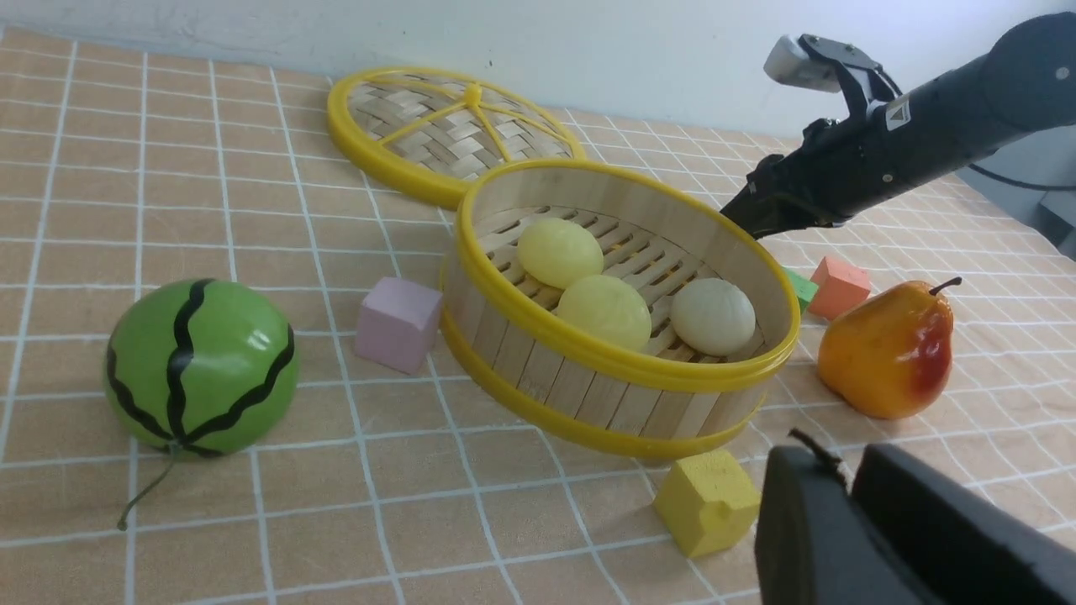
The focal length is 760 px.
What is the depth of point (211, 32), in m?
0.629
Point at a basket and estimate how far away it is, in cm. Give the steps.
Pixel: (656, 404)
Opposite edges: (455, 246), (771, 376)
Span in pixels = √((771 − 455)² + (376 − 246)²) = 342 px
Physical span ≈ 18.7 cm
Depth = focal length × physical span / span in pixels = 760 × 18.7 / 342 = 41.6 cm
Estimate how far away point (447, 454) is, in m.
0.378
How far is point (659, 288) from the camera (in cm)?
51.1
